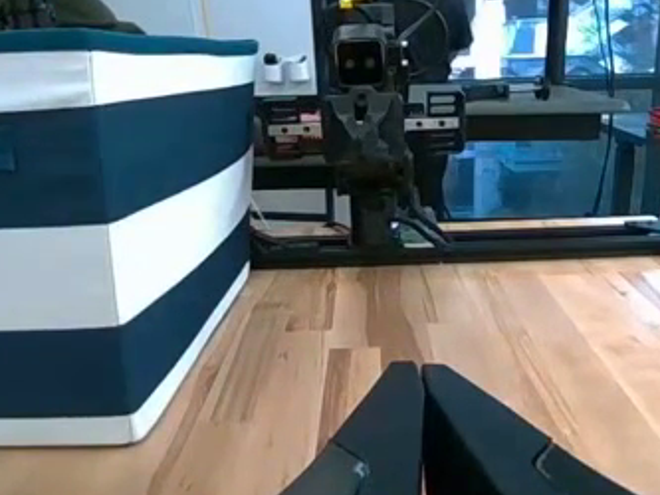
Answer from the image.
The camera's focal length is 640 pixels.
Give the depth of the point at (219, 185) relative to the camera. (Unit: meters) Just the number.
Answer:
0.570
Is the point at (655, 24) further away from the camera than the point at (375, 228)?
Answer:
Yes.
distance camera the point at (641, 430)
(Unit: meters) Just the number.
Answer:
0.412
